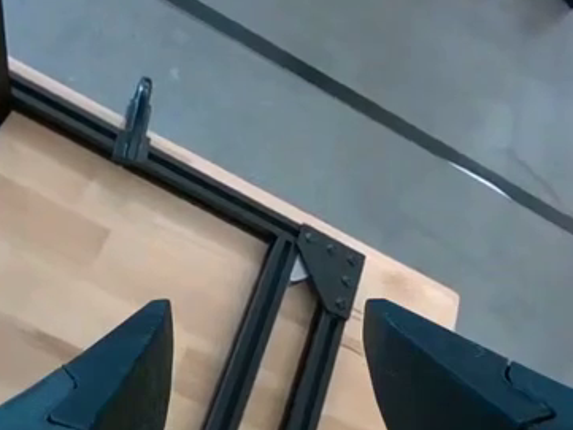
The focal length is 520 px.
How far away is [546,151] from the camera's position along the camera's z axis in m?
2.157

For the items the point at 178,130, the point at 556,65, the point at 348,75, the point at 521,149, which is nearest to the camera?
the point at 178,130

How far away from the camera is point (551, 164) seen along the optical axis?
6.993 feet

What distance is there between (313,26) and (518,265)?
109.7 cm

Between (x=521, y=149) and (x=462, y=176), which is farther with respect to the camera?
(x=521, y=149)

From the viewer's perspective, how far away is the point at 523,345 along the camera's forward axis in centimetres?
167.7

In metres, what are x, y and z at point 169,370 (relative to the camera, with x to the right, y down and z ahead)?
(-0.022, 0.029, 0.093)

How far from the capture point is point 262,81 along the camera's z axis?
169.7 cm

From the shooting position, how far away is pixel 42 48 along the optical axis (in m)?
1.397

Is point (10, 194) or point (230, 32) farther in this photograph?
point (230, 32)

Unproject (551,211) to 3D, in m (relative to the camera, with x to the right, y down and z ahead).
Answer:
(0.968, -0.008, 2.010)

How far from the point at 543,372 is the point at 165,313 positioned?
1836 mm

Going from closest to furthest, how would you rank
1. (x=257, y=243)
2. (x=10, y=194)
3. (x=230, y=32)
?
(x=10, y=194)
(x=257, y=243)
(x=230, y=32)

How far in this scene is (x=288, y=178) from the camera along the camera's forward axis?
156.8 cm

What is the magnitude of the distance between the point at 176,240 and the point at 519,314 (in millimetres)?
1595

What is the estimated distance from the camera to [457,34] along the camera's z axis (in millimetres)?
2262

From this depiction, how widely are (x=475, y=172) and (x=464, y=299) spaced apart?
20.09 inches

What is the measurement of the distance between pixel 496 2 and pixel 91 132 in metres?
2.527

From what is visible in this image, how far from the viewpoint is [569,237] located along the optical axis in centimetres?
199.0

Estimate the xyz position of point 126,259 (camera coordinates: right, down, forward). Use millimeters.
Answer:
(-120, 33, 374)

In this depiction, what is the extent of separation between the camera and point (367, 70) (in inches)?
76.11

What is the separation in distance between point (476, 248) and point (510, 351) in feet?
1.121

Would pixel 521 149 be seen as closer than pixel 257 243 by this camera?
No
